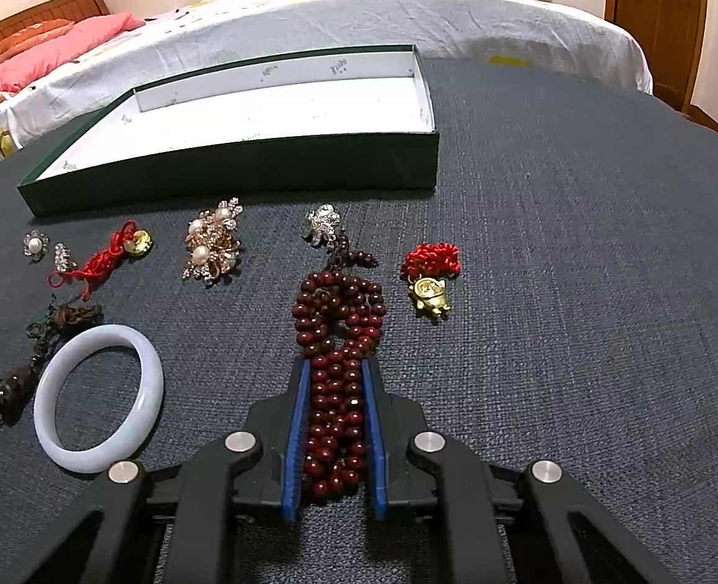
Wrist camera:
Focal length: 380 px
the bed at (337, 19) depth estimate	460 millimeters
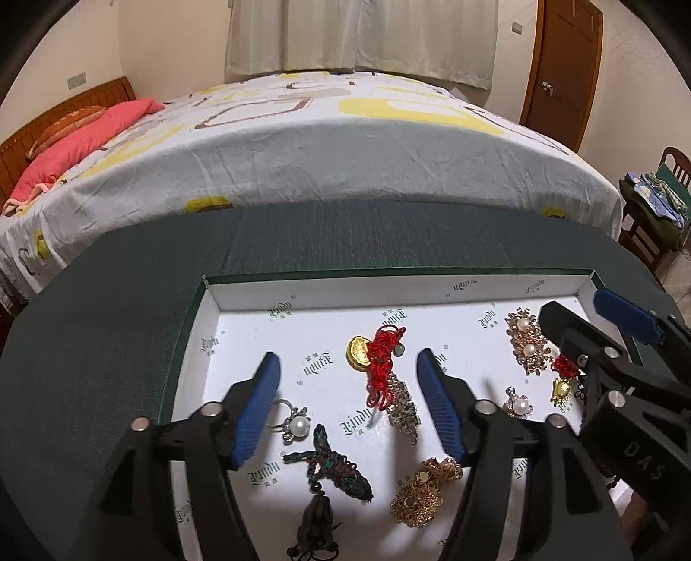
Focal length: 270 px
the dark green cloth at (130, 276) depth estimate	216 millimeters
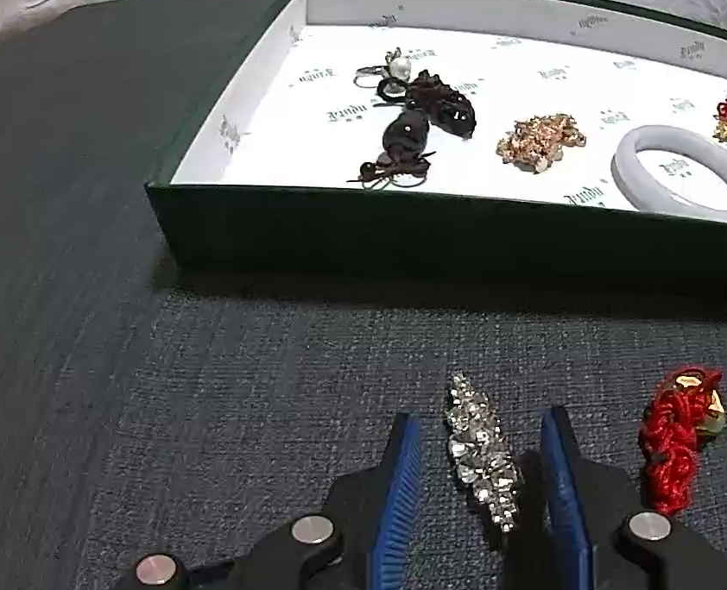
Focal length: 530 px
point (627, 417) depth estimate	130 millimeters
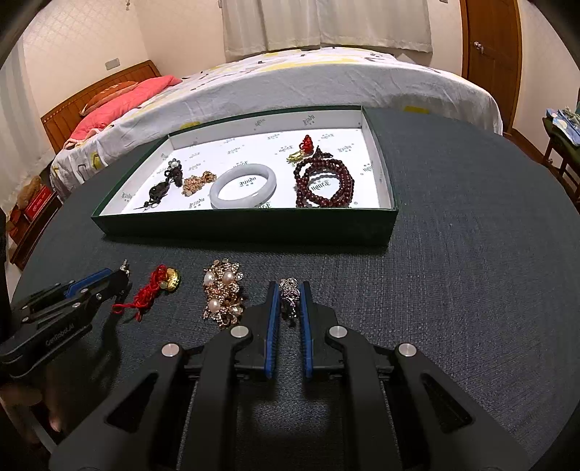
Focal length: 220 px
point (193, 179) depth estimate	238 millimeters
